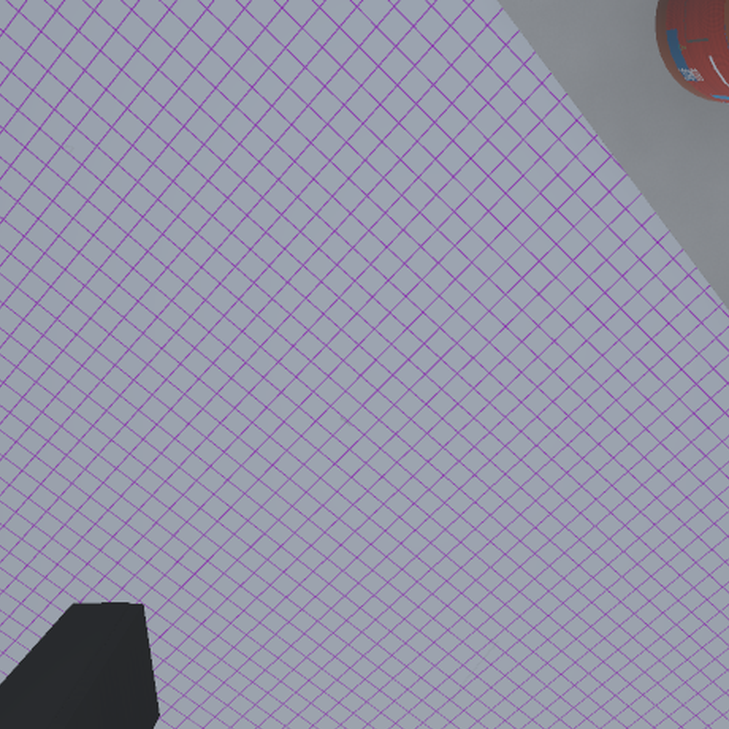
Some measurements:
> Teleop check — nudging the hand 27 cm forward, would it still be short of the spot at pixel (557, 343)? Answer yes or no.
No
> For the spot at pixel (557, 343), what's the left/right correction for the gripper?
From here, 3.4 cm right.
